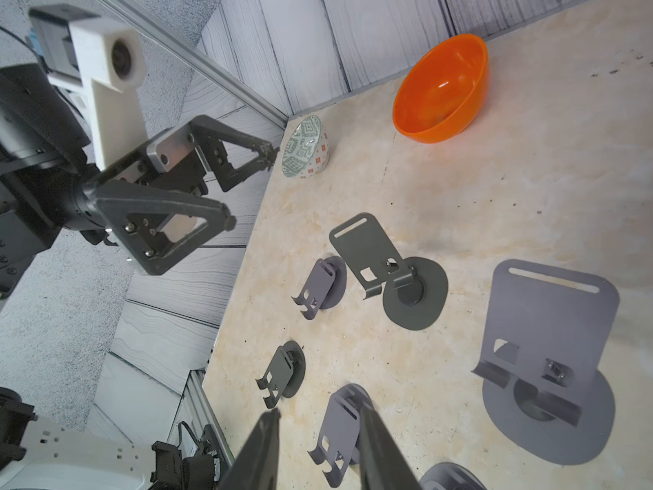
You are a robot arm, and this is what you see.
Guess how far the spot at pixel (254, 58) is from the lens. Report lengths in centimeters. About 59.6 cm
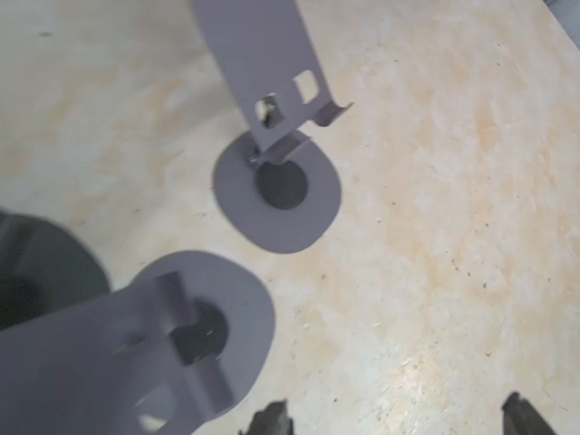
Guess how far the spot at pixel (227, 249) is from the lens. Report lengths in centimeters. About 25.8 cm
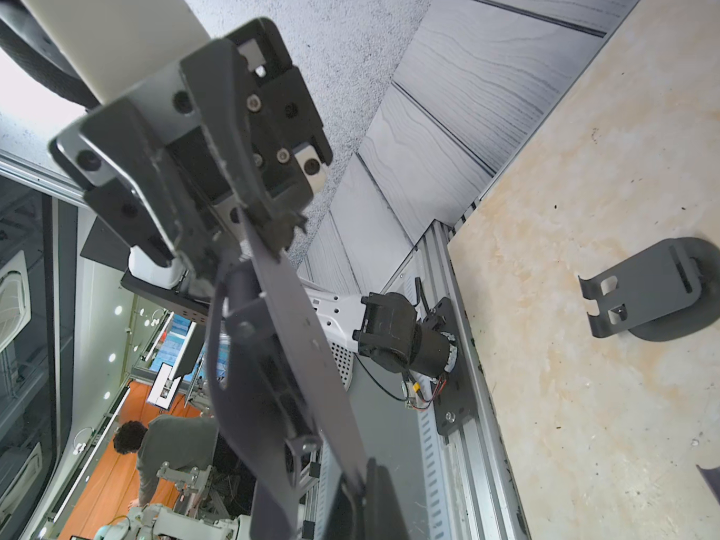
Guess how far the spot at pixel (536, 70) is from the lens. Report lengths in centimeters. About 54.6 cm
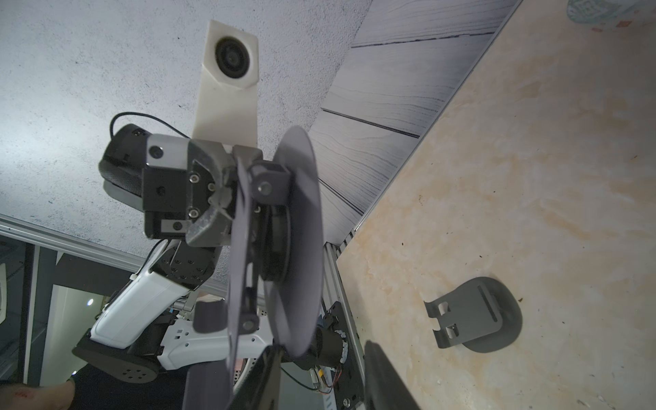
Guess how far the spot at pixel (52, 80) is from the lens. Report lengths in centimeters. About 42.0 cm
